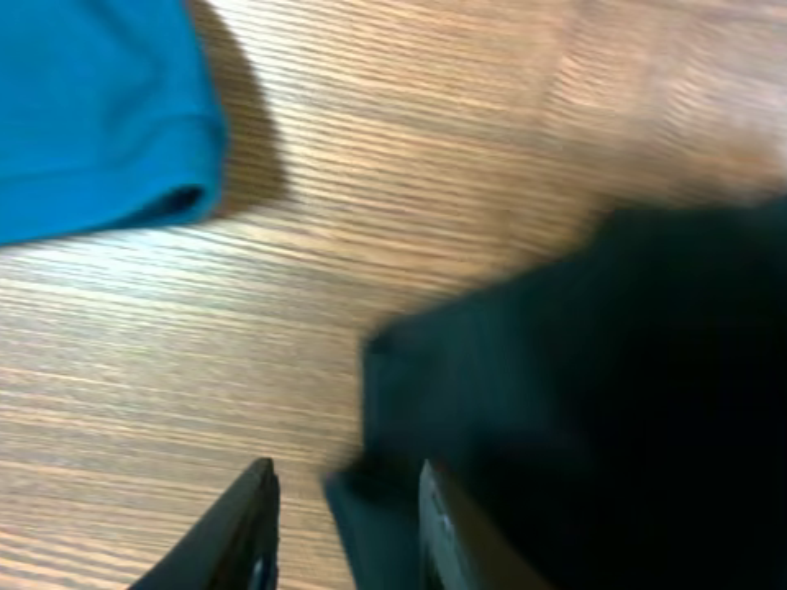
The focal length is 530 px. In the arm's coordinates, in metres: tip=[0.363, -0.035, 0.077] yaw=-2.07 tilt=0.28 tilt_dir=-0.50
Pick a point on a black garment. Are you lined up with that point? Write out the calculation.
Black garment: pixel (648, 361)
Going straight down, the gripper lands at: (351, 351)
Gap right in the picture: about 0.103 m
Gap up in the picture: about -0.003 m
Picture right, in the arm's axes = (cos(yaw), sin(yaw)) = (cos(-2.07), sin(-2.07)) = (-0.479, -0.878)
Picture up, in the arm's axes = (-sin(yaw), cos(yaw)) = (0.878, -0.479)
Move = gap right * picture right + gap up * picture up = 0.103 * (-0.479, -0.878) + (-0.003) * (0.878, -0.479) = (-0.052, -0.089) m
Goal = tip + move = (0.363, -0.035) + (-0.052, -0.089) = (0.311, -0.124) m
Length of the move = sqrt((-0.052)^2 + (-0.089)^2) = 0.103 m
Lined up (within 0.02 m)? 0.103 >= 0.02, so no
